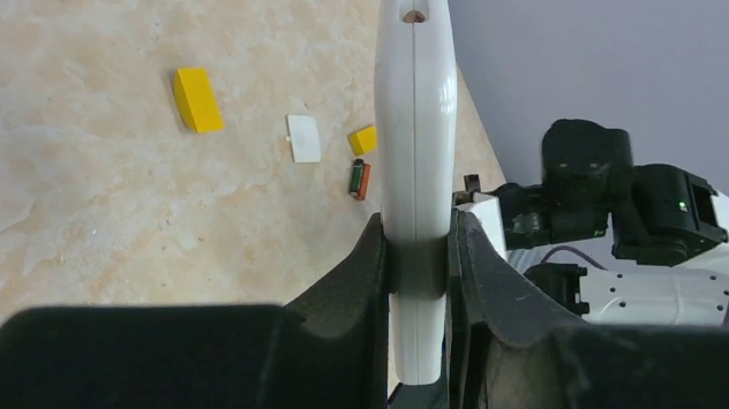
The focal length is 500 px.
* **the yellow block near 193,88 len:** 53 millimetres.
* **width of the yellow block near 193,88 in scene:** 28 millimetres.
